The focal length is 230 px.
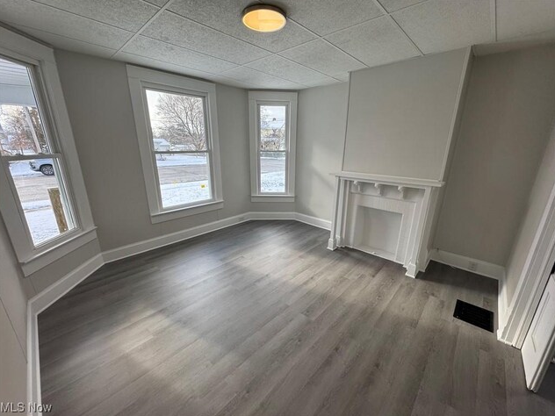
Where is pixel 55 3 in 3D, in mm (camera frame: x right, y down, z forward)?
(-1520, -1405, 1569)

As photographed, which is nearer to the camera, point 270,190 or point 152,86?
point 152,86

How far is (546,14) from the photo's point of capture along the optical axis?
159 centimetres

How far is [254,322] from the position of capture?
2008mm

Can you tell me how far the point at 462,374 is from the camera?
1572 millimetres

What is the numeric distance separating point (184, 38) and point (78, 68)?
4.36ft

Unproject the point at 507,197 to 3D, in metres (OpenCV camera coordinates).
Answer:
(2.53, -0.11, 2.49)

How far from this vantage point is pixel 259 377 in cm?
153

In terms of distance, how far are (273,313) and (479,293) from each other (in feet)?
7.33

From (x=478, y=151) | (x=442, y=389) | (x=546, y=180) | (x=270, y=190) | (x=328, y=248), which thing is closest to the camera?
(x=442, y=389)

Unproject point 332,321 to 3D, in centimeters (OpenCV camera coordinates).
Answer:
(49, 102, 203)

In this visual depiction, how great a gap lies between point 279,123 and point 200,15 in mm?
2642

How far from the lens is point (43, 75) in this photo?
2169 millimetres

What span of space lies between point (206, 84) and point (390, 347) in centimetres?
400

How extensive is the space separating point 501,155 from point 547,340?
1.90 metres

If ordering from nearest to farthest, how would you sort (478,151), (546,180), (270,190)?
(546,180)
(478,151)
(270,190)

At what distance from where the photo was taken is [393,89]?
104 inches

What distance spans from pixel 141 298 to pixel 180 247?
4.03 ft

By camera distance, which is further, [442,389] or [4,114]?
[4,114]

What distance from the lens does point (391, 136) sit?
2.73m

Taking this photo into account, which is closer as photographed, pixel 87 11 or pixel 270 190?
pixel 87 11

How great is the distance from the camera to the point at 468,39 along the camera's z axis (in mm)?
1985

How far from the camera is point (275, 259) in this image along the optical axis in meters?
3.12
